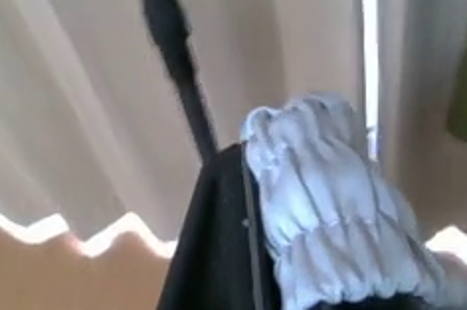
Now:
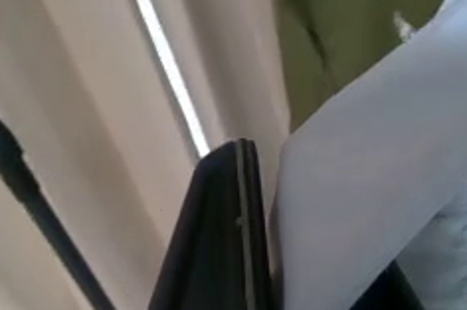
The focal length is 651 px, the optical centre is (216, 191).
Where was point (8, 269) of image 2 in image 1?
[141, 109]
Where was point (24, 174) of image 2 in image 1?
[185, 60]
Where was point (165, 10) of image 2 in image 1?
out of view
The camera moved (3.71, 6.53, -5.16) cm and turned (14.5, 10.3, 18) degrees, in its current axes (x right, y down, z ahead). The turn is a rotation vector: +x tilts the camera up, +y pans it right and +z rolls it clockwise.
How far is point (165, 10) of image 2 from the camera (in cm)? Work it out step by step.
Same point in image 1: out of view, so can't triangulate
Depth by eye ≈ 71.7 cm
